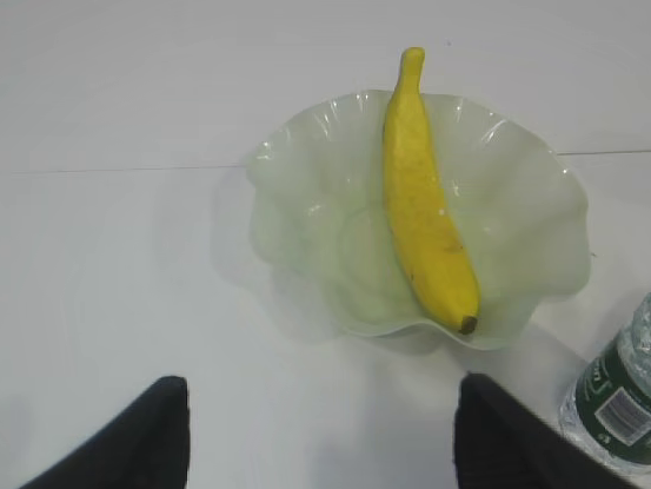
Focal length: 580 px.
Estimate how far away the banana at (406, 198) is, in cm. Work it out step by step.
True size ≈ 4.1 cm
Edges: (385, 204), (443, 190)
Size in the image = sqrt((443 - 385)^2 + (204 - 190)^2) = 60 px
Depth = focal length * true size / size in the image = 580 * 4.1 / 60 = 39.6 cm
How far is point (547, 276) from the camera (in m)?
0.35
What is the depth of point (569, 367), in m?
0.36
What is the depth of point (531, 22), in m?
0.61
